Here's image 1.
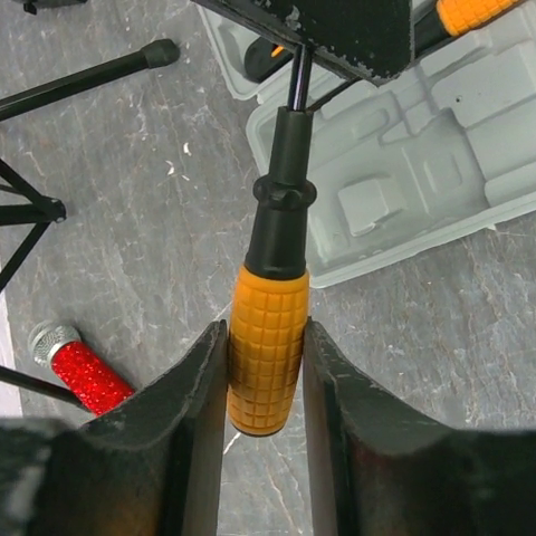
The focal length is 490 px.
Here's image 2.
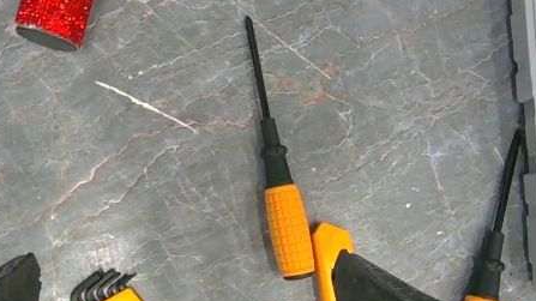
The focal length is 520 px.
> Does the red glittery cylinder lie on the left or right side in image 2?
left
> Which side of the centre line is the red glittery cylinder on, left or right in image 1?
left
